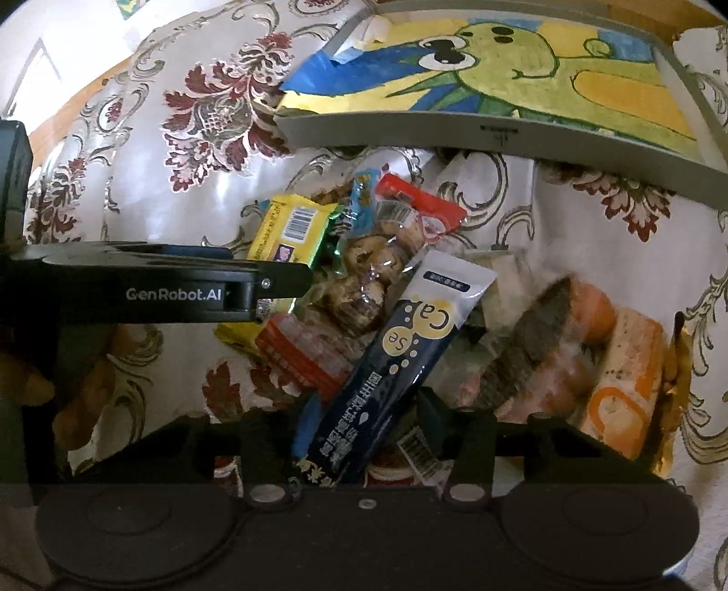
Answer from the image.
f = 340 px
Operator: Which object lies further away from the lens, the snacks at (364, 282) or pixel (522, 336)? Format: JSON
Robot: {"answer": "snacks at (364, 282)"}
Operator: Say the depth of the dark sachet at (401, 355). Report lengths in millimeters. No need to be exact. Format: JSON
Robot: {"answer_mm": 169}
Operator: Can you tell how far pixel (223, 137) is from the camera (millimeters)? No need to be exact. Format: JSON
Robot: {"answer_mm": 262}
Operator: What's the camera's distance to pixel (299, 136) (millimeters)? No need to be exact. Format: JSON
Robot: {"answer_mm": 242}
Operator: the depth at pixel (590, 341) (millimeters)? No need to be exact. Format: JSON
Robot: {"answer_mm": 146}
